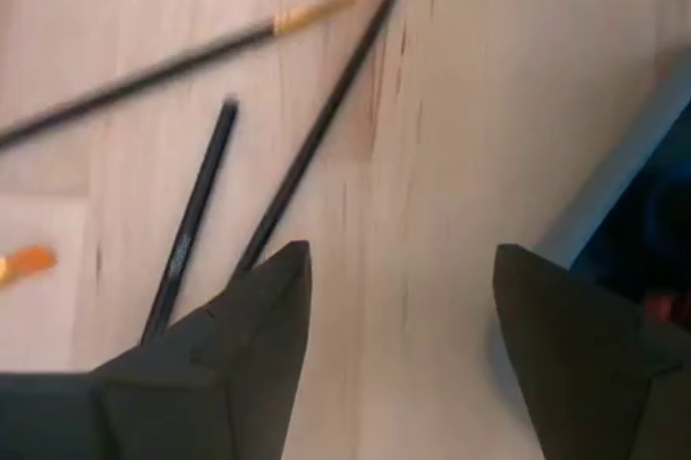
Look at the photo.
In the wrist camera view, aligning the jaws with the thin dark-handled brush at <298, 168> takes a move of 3.3 centimeters to the left and 0.5 centimeters up.
